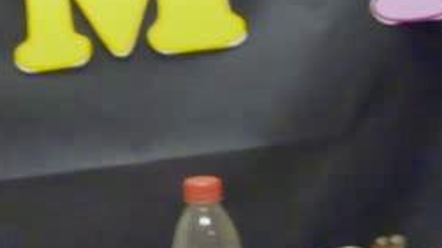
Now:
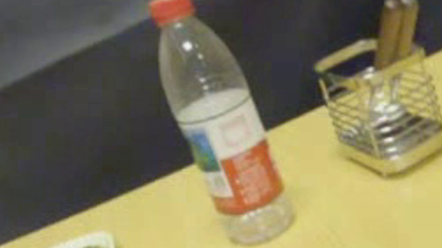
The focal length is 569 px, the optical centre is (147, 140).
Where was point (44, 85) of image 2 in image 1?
[62, 185]
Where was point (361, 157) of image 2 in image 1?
out of view
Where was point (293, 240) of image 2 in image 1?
out of view
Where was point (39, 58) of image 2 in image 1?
[66, 160]
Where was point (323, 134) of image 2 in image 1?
out of view
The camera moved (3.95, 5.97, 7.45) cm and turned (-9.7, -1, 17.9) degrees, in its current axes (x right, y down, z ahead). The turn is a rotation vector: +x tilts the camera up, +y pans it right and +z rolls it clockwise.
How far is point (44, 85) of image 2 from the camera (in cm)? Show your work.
Match in image 1: (62, 185)
Lens distortion: too large to triangulate
Estimated depth ≈ 81.5 cm
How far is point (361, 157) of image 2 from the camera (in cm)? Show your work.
Match in image 1: out of view, so can't triangulate
Estimated depth ≈ 49.3 cm
